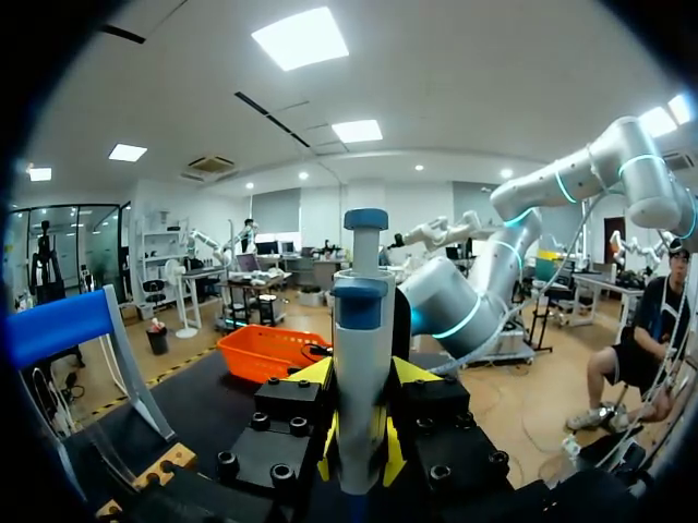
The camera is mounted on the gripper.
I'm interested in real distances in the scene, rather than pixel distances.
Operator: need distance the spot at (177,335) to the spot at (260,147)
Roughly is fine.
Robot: 294cm
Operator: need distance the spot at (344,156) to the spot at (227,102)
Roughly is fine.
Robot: 221cm
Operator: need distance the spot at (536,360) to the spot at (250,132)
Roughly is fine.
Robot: 425cm
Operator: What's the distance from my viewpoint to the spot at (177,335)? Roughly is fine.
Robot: 219cm
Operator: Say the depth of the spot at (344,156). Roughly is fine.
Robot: 352cm
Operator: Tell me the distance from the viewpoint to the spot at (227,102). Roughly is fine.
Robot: 161cm
